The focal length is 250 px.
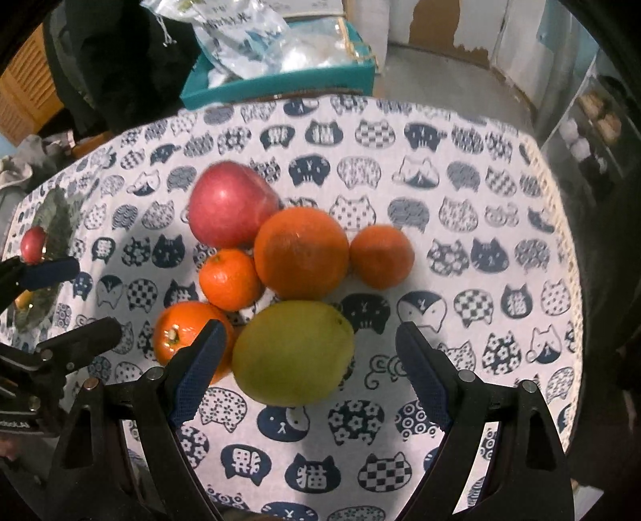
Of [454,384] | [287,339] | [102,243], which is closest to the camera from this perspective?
[454,384]

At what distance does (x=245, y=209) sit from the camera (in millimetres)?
161

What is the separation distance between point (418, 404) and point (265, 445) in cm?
11.8

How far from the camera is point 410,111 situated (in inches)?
8.60

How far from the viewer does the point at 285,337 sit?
0.419 feet

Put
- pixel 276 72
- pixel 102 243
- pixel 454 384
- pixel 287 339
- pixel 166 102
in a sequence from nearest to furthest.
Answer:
pixel 454 384, pixel 287 339, pixel 102 243, pixel 276 72, pixel 166 102

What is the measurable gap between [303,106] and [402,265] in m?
0.201

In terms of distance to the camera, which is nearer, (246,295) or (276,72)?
(246,295)

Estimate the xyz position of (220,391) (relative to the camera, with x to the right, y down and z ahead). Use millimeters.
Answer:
(-71, 104, 166)

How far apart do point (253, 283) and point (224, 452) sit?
0.445 feet

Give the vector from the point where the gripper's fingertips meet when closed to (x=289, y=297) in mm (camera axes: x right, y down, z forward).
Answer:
(-15, -12, 33)

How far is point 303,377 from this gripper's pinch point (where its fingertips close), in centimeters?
2.8

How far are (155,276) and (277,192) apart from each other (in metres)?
0.145

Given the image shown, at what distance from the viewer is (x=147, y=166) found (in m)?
0.246

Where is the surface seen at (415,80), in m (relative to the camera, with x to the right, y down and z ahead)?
(0.471, -0.800, 0.819)

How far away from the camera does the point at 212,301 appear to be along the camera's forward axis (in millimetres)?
168

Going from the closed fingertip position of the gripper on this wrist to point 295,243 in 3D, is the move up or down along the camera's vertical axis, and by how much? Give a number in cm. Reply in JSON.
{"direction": "up", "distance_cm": 4.7}

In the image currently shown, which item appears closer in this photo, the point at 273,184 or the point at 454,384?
the point at 454,384

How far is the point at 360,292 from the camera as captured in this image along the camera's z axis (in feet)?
0.627

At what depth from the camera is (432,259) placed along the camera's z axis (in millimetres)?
191

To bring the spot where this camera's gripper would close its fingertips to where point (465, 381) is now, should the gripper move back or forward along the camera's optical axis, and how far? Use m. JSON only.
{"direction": "back", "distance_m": 0.063}

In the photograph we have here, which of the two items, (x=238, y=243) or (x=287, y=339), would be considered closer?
(x=287, y=339)

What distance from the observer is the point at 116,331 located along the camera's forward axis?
3.76 inches

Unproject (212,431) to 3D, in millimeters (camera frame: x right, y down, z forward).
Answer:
(-76, 133, 147)

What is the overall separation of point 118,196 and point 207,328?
0.833ft

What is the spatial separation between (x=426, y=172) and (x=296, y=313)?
18.6cm

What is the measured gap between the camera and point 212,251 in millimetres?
214
